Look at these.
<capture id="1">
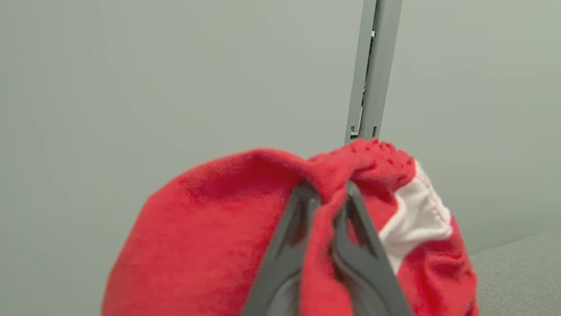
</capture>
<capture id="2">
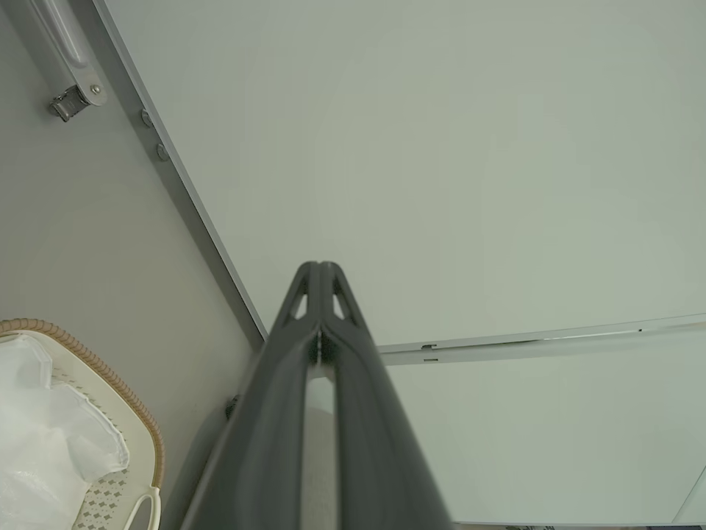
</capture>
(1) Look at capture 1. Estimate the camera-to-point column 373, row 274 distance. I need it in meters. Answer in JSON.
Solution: {"estimate_m": 0.074}
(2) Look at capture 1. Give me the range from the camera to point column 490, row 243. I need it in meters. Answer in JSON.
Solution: {"estimate_m": 1.135}
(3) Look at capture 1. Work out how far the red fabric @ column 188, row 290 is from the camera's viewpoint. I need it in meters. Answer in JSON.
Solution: {"estimate_m": 0.093}
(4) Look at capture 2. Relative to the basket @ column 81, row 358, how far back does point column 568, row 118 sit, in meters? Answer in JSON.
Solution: {"estimate_m": 0.226}
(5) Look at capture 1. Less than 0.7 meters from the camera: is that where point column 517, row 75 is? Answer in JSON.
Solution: {"estimate": false}
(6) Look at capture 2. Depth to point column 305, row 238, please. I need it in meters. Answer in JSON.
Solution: {"estimate_m": 0.749}
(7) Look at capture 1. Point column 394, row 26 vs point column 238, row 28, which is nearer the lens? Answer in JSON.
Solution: {"estimate": "point column 238, row 28"}
